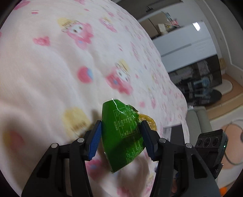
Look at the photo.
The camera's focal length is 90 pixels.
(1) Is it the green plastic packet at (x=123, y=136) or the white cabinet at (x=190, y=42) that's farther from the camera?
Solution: The white cabinet
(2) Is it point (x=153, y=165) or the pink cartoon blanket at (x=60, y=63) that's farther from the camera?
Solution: Point (x=153, y=165)
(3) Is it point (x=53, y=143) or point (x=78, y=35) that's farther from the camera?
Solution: Point (x=78, y=35)
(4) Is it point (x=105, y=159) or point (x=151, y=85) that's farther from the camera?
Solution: Point (x=151, y=85)
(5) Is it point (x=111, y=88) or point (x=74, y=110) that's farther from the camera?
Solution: Point (x=111, y=88)
